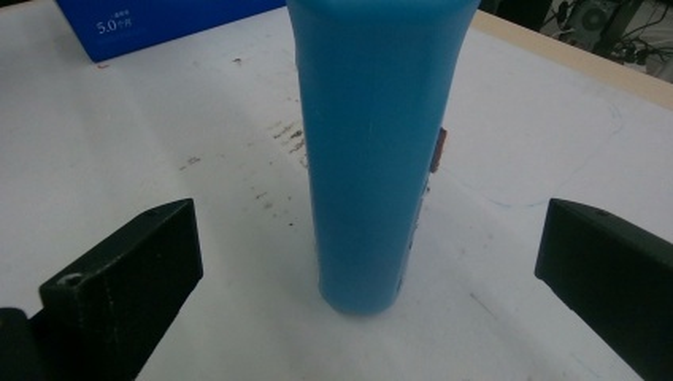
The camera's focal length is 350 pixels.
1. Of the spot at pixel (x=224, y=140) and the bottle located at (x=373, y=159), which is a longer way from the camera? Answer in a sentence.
Between the spot at pixel (x=224, y=140) and the bottle located at (x=373, y=159), the one lying at greater depth is the spot at pixel (x=224, y=140).
